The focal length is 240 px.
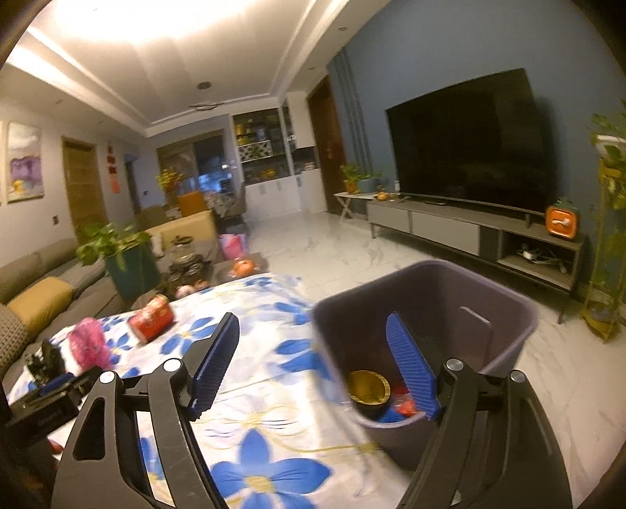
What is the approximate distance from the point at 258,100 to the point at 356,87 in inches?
109.60

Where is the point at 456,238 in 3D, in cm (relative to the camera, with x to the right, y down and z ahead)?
(92.9, -11.6, 135.0)

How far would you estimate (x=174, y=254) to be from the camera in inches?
40.88

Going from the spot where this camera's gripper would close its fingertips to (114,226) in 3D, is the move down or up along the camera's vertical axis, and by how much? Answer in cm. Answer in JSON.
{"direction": "up", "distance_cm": 12.9}

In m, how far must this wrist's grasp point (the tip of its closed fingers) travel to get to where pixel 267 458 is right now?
0.137

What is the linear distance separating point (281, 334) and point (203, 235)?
79.73 inches

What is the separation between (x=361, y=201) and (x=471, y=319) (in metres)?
3.000

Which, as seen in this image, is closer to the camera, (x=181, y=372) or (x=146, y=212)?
(x=181, y=372)

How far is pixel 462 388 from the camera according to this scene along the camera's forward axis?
0.186 feet

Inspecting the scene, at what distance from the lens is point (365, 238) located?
2.529 meters

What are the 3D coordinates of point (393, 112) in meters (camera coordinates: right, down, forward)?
(0.737, -1.295, 1.815)

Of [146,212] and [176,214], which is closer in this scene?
[146,212]

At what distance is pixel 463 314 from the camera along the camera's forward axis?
1.024 feet

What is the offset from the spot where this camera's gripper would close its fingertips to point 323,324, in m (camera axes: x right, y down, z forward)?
(0.015, 0.059, 0.203)

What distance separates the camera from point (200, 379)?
69 mm

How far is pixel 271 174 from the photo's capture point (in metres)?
4.902

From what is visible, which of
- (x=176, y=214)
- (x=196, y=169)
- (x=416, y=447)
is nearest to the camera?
(x=416, y=447)

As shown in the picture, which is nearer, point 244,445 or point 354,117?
point 244,445

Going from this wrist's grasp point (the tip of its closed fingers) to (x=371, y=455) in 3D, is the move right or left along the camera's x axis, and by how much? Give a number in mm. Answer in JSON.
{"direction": "right", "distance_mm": 54}

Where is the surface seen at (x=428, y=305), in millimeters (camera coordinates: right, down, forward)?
(198, 82, 373)

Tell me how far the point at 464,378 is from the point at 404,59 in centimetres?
245.4

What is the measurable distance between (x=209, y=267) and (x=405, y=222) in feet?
4.930

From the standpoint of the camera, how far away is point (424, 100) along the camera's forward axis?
4.666 feet

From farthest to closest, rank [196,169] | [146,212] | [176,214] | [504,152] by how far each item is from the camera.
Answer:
[196,169]
[176,214]
[146,212]
[504,152]

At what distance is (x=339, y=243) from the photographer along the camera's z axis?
2559 millimetres

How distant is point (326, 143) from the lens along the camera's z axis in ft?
12.746

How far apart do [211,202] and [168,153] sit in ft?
7.812
